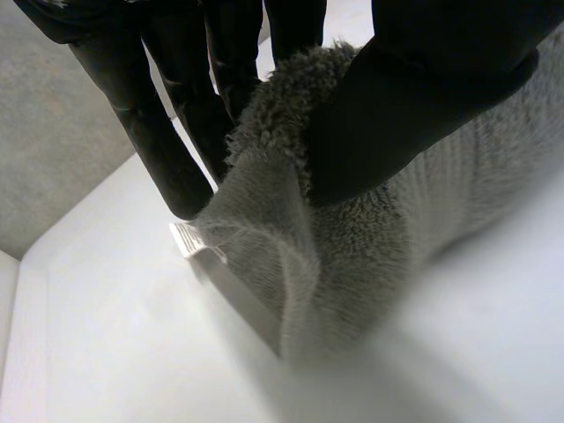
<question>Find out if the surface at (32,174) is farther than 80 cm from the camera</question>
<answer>Nope</answer>
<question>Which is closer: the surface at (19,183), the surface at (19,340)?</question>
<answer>The surface at (19,340)</answer>
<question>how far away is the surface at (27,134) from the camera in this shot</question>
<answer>Around 59.6 cm</answer>
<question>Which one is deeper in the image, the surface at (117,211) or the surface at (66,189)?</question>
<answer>The surface at (66,189)</answer>
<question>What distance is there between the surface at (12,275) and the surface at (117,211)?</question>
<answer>Around 21.5 cm</answer>
